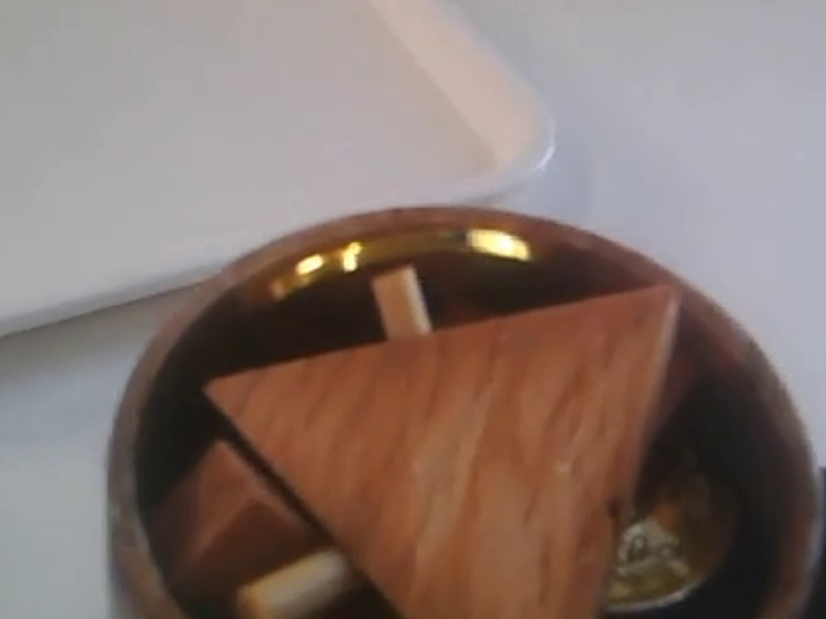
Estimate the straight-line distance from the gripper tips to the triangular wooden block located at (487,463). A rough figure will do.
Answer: 4 centimetres
